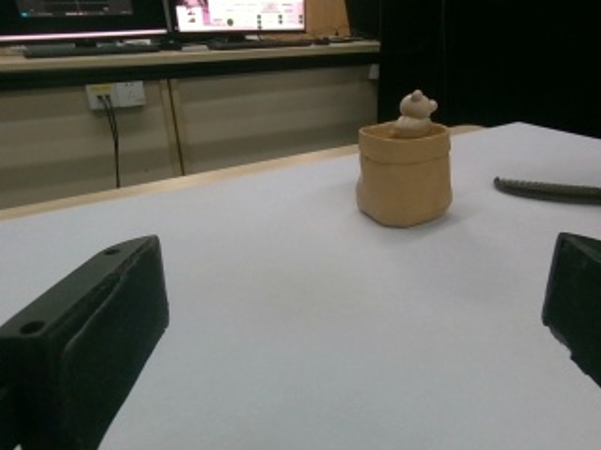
How about the cup located at 404,173, does it exceed 200 mm across? Return a boolean.
false

Please tell me the depth of the cup located at 404,173 as seen from the camera.
333 mm

